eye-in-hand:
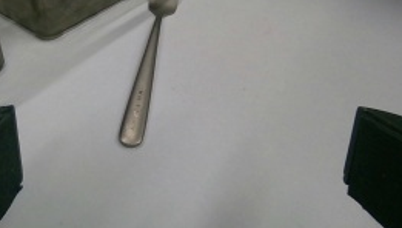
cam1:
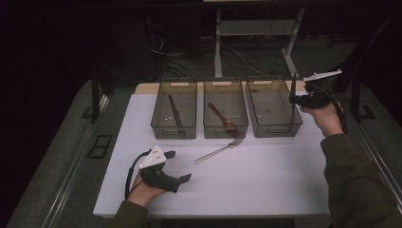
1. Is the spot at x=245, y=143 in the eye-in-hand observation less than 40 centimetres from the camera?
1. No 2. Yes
2
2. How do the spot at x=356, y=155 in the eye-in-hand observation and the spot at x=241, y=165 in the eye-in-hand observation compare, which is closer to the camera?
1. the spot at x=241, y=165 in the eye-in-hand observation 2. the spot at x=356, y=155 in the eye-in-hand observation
2
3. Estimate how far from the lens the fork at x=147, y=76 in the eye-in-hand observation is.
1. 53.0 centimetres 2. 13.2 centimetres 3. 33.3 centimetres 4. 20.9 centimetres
4
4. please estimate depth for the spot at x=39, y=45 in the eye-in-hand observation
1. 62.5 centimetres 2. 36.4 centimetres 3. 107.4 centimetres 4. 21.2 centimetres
4
